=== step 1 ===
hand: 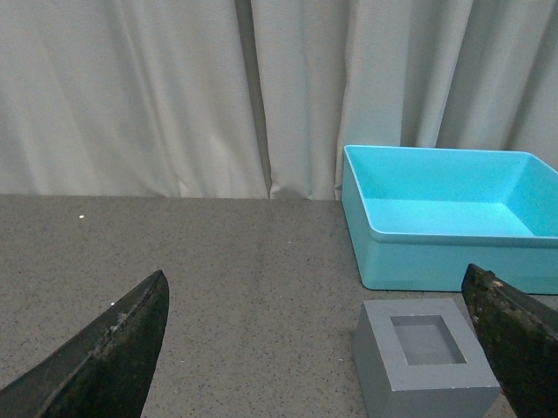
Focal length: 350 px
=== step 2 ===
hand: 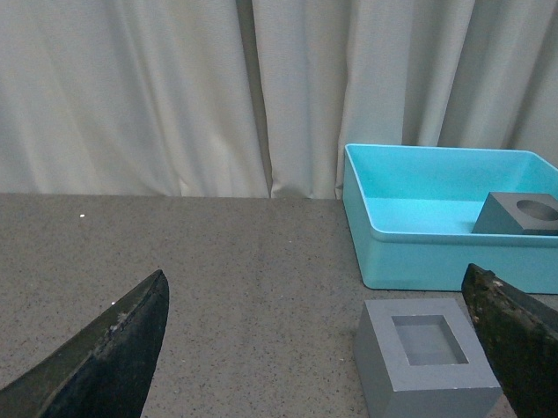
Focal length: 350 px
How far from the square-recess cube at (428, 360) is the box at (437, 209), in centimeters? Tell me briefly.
Close to 37.6 centimetres.
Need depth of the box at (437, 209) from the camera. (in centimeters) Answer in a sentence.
I'd estimate 62.3 centimetres.
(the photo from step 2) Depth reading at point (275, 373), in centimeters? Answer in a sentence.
It's 35.8 centimetres away.
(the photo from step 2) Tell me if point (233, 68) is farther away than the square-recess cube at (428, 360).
yep
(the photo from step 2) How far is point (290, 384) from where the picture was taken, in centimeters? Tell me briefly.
Somewhere near 34.8 centimetres.
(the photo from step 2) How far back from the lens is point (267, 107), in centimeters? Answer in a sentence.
I'd say 52.7 centimetres.
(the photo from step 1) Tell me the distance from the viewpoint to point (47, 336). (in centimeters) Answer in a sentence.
The depth is 38.8 centimetres.
